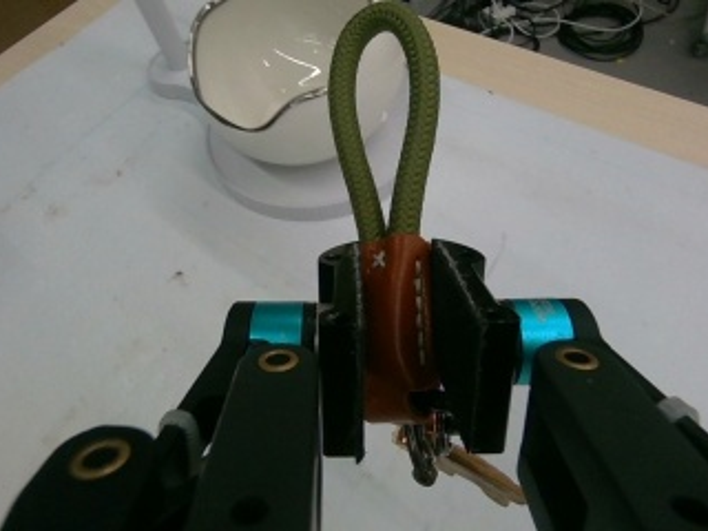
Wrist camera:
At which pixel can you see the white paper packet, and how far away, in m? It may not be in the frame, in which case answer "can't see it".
can't see it
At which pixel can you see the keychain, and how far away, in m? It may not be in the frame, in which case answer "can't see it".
(392, 321), 0.10 meters
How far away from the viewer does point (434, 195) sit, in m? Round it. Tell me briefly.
The depth is 0.32 meters.
